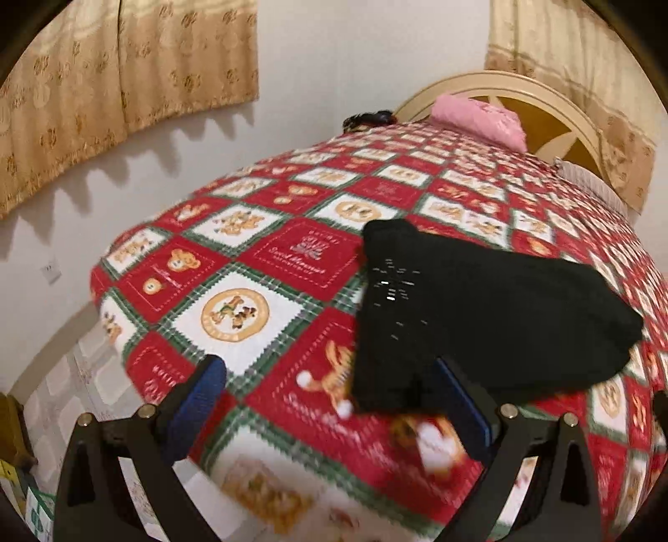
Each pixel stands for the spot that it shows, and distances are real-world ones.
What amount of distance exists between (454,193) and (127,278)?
47.7 centimetres

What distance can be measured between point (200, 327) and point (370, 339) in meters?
0.12

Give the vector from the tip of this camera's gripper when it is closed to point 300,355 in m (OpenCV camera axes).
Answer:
(-0.016, 0.011, 0.029)

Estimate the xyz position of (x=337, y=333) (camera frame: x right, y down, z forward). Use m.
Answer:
(0.008, 0.034, 0.173)

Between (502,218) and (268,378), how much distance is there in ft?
1.27

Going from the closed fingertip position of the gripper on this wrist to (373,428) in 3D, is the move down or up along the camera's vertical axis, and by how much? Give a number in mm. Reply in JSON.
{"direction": "down", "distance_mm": 46}

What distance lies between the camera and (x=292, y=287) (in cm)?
20.2

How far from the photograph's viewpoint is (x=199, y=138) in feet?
3.12

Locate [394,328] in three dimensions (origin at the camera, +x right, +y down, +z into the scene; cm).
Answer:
(4.2, 2.7, 15.2)

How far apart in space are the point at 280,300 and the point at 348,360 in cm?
6.9

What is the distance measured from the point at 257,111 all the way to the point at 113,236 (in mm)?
975

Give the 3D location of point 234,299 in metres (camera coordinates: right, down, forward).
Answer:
(-0.072, 0.012, 0.191)

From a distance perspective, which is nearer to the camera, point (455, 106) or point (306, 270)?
point (306, 270)

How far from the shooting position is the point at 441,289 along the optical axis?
17.1 cm

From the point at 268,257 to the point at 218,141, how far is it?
1.18 meters

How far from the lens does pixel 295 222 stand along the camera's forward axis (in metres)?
0.27

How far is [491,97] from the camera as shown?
3.340 feet

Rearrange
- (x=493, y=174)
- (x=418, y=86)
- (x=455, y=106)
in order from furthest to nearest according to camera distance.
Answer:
(x=418, y=86)
(x=455, y=106)
(x=493, y=174)

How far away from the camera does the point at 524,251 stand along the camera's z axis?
0.850 ft

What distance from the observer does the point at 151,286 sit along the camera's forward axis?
0.20 metres

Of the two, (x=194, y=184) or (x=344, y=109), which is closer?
(x=194, y=184)

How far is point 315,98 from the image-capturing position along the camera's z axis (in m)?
1.43

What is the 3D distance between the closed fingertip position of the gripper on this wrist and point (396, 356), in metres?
0.04

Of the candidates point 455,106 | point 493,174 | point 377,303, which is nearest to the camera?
point 377,303

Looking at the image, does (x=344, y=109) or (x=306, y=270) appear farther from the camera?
(x=344, y=109)

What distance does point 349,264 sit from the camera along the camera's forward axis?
8.82 inches

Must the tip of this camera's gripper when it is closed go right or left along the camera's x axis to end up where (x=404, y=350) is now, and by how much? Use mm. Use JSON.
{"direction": "right", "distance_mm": 46}
